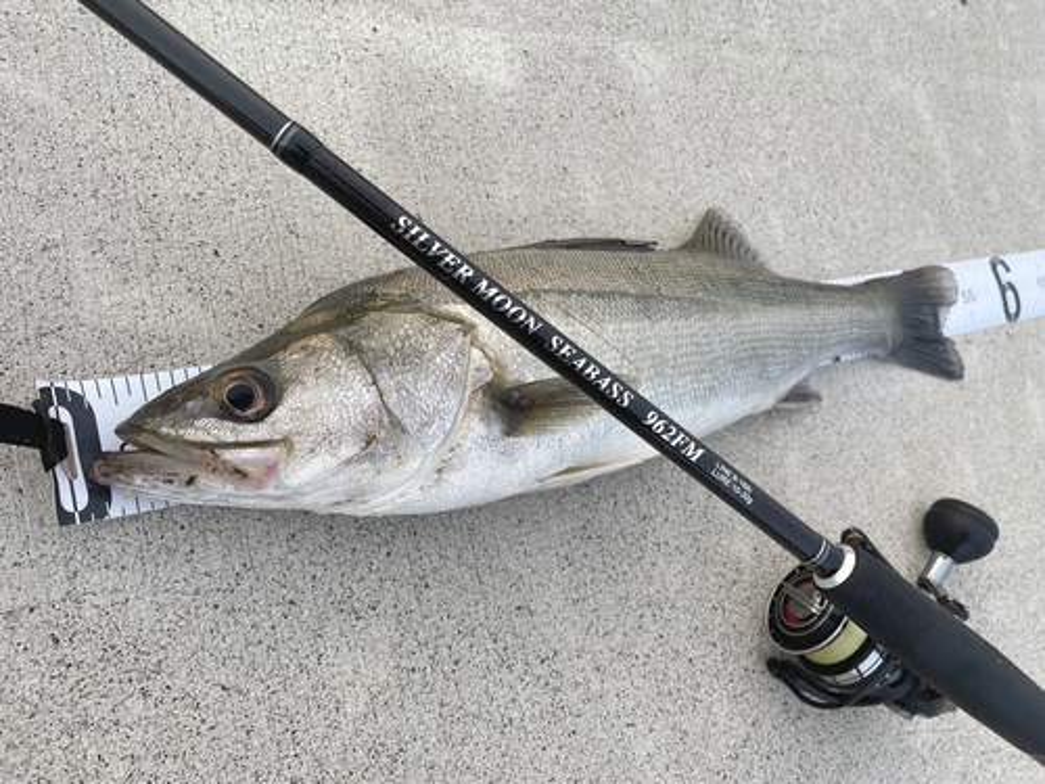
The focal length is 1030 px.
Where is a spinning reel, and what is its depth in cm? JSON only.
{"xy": [845, 644], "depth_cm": 58.0}
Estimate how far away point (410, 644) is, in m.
0.554
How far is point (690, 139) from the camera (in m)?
0.727
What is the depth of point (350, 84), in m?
0.629
